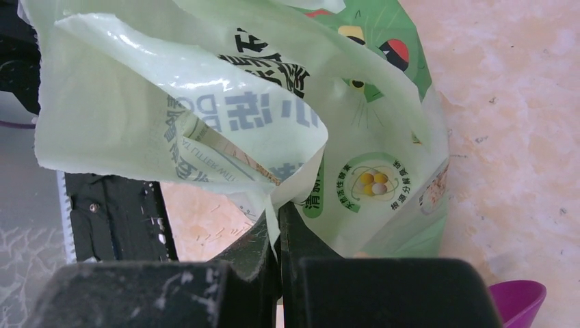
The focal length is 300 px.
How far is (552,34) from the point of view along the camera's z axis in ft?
0.856

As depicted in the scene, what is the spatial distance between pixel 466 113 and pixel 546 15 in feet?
0.381

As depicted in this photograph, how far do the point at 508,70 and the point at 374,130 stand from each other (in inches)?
7.50

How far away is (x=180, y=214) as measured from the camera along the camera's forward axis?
31.9 centimetres

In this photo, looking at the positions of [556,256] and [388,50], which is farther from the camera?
[556,256]

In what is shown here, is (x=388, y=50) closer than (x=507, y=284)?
Yes

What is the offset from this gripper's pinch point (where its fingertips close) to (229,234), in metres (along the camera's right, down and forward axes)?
(-0.057, 0.048, 0.149)

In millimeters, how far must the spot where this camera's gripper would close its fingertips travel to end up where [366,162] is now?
55

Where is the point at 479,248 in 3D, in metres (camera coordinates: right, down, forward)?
(0.152, 0.066, 0.236)

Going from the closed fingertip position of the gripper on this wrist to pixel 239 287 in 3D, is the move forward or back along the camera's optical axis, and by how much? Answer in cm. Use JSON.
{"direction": "back", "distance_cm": 10.7}

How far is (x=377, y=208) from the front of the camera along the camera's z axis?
166 mm

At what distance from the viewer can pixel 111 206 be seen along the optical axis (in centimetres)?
34.2

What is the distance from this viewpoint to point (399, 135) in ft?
0.548

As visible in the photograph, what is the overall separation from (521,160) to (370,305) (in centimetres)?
28.1

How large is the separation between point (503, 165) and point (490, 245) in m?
0.068

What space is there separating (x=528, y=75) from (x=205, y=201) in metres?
0.327

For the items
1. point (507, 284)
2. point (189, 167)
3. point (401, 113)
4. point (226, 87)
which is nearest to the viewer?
point (226, 87)

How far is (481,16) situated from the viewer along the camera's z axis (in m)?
0.283

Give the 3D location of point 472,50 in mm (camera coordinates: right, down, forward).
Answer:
(173, -110, 277)

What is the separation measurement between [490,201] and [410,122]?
0.136m

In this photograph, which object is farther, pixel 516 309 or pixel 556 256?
pixel 556 256

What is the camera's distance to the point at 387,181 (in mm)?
167

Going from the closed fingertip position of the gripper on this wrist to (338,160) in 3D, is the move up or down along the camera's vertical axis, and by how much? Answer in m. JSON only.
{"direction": "up", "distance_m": 0.024}

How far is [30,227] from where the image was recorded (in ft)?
1.195

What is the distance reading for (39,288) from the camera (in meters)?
0.336

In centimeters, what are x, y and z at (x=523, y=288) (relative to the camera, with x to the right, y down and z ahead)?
(15.3, 8.0, 19.1)

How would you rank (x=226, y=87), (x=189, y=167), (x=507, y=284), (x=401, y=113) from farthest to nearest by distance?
1. (x=507, y=284)
2. (x=401, y=113)
3. (x=189, y=167)
4. (x=226, y=87)
